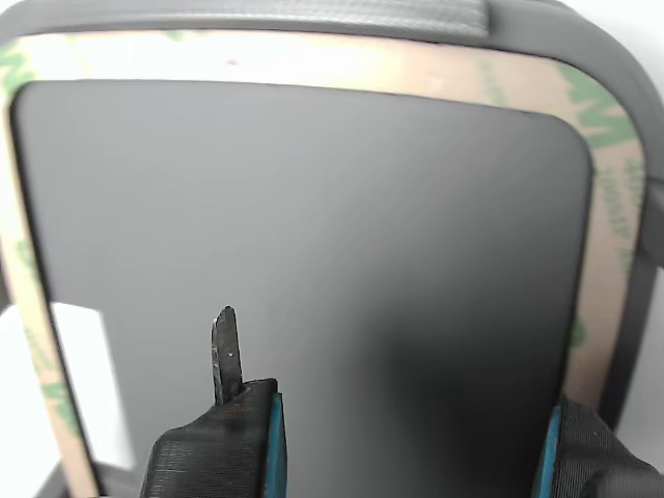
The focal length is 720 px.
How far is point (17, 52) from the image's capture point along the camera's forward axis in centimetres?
14.5

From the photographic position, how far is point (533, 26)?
127 millimetres

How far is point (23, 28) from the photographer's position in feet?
0.470
